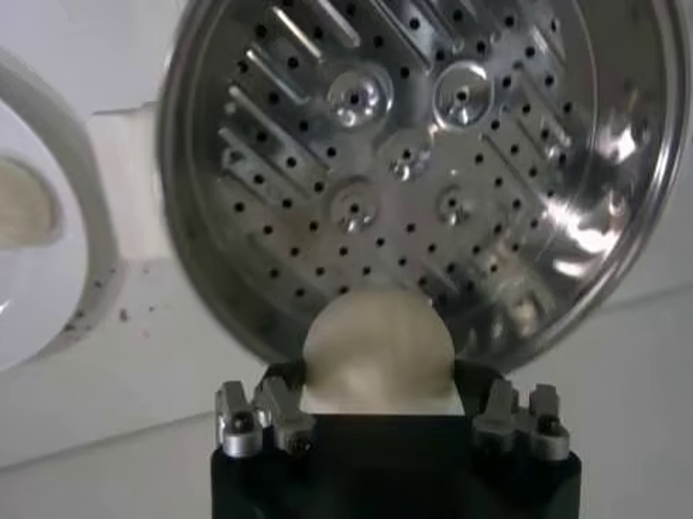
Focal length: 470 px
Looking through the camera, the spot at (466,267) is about 358 mm away.
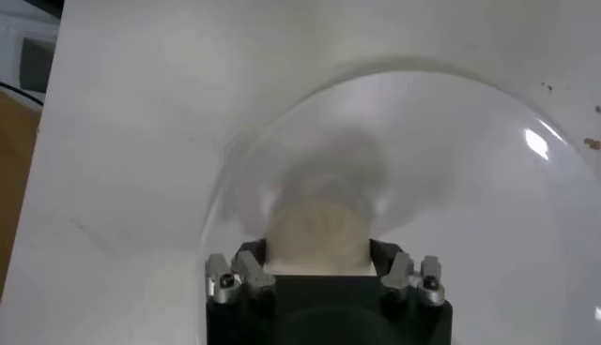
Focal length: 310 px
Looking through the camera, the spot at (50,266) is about 236 mm away.
